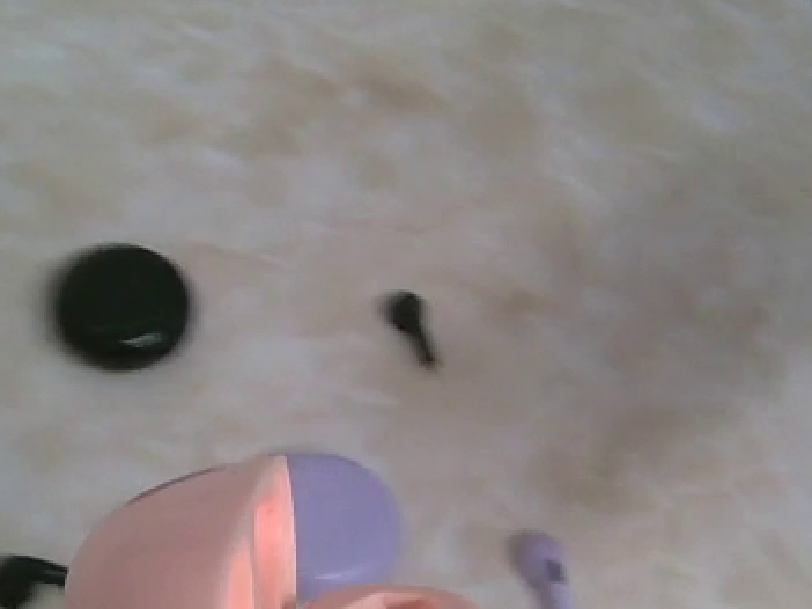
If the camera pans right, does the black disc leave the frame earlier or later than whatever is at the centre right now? earlier
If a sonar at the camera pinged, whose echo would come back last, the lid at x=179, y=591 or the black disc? the black disc
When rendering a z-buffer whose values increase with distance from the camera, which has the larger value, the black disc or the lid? the black disc
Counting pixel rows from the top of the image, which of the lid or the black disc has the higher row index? the lid
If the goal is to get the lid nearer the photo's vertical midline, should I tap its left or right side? left
